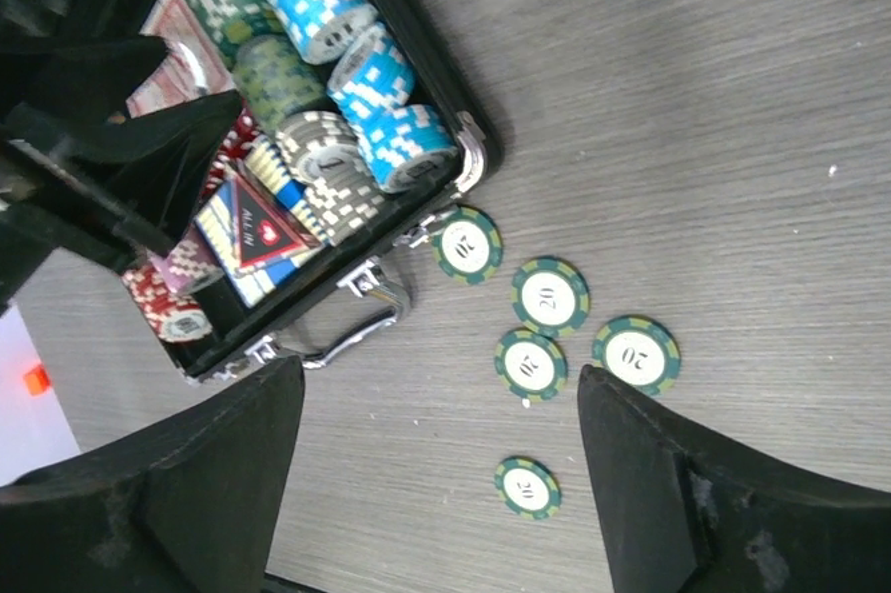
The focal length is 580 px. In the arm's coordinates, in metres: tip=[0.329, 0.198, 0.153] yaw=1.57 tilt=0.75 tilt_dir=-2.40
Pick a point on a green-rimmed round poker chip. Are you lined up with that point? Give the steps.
Green-rimmed round poker chip: pixel (466, 242)
Going straight down, the gripper lands at: (608, 257)
Gap right in the image: about -0.071 m
Gap up in the image: about -0.001 m
Image right, in the arm's axes = (cos(yaw), sin(yaw)) = (cos(1.57), sin(1.57)) = (0.001, 1.000)
Image up, in the arm's axes = (-sin(yaw), cos(yaw)) = (-1.000, 0.001)
Move = gap right * image right + gap up * image up = -0.071 * (0.001, 1.000) + (-0.001) * (-1.000, 0.001) = (0.001, -0.071) m
Target = tip + move = (0.329, 0.198) + (0.001, -0.071) = (0.330, 0.127) m
Distance to move = sqrt(0.001^2 + (-0.071)^2) = 0.071 m
Lined up (within 0.02 m)? 0.071 >= 0.02, so no
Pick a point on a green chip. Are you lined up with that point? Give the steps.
Green chip: pixel (635, 345)
Going straight down, the gripper lands at: (608, 257)
Gap right in the image: about 0.017 m
Gap up in the image: about -0.039 m
Image right, in the arm's axes = (cos(yaw), sin(yaw)) = (cos(1.57), sin(1.57)) = (0.001, 1.000)
Image up, in the arm's axes = (-sin(yaw), cos(yaw)) = (-1.000, 0.001)
Move = gap right * image right + gap up * image up = 0.017 * (0.001, 1.000) + (-0.039) * (-1.000, 0.001) = (0.039, 0.017) m
Target = tip + move = (0.329, 0.198) + (0.039, 0.017) = (0.368, 0.215) m
Distance to move = sqrt(0.039^2 + 0.017^2) = 0.043 m
Lined up (within 0.02 m)? 0.043 >= 0.02, so no
